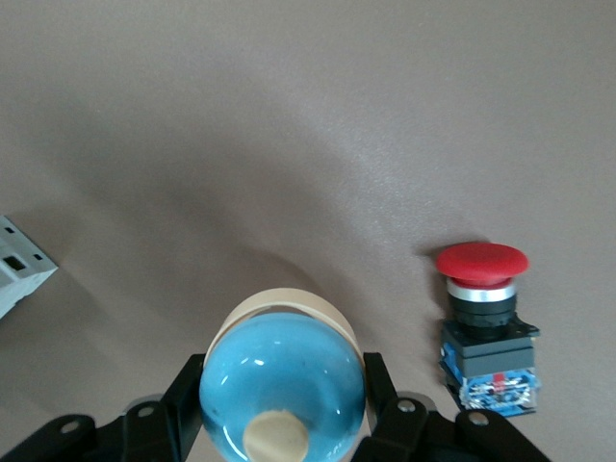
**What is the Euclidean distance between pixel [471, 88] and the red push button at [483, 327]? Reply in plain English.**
Estimated: 109 mm.

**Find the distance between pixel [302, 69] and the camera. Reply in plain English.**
Somewhere near 167 mm.

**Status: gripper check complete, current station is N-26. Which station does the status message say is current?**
The current station is N-26.

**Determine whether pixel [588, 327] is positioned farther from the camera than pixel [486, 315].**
yep

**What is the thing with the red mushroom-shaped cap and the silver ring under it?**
It is a push button switch, like an emergency stop.

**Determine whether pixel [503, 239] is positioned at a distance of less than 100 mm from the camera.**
nope

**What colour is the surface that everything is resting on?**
The surface is grey.

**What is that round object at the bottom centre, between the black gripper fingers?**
A shiny blue bell-like dome

